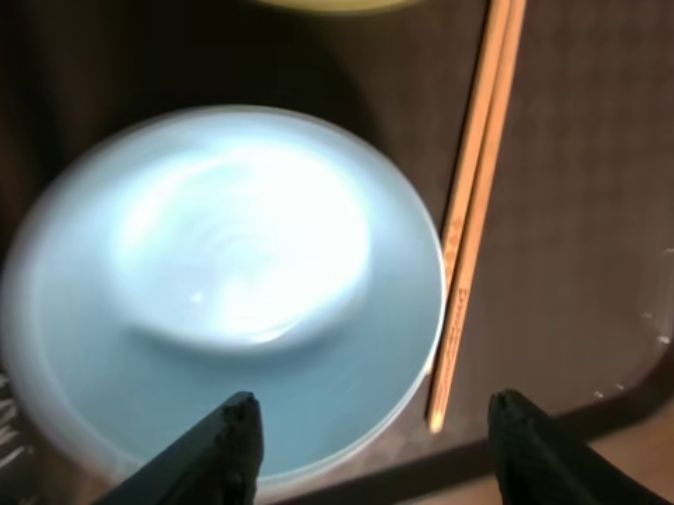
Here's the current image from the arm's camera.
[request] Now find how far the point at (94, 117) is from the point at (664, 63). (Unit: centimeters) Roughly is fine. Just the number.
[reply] 24
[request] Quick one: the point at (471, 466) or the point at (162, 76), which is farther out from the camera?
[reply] point at (471, 466)
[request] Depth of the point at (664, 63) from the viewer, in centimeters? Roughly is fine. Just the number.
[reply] 20
